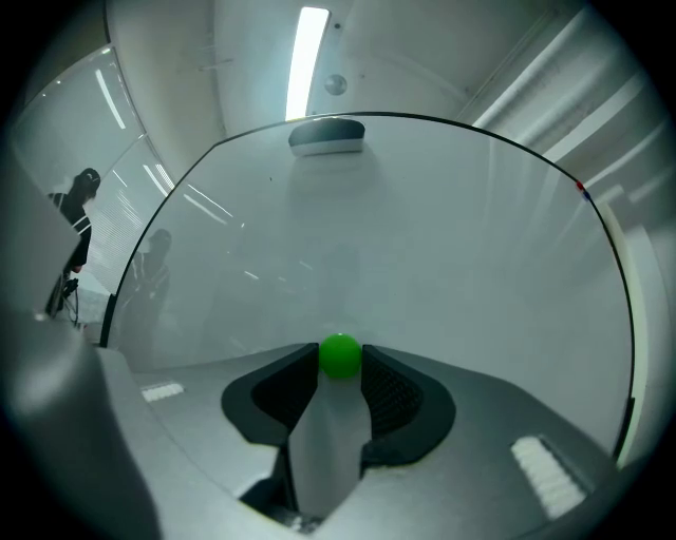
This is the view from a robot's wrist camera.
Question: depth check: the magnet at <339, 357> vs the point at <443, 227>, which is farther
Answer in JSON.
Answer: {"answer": "point at <443, 227>"}

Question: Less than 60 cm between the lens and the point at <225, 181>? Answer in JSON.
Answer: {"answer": true}

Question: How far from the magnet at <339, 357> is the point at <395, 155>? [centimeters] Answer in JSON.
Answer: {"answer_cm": 25.6}

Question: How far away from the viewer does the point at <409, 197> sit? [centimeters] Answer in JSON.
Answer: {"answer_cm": 15.8}

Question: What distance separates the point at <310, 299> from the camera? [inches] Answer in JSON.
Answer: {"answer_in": 5.1}

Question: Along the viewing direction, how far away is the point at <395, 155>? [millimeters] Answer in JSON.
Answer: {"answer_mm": 195}

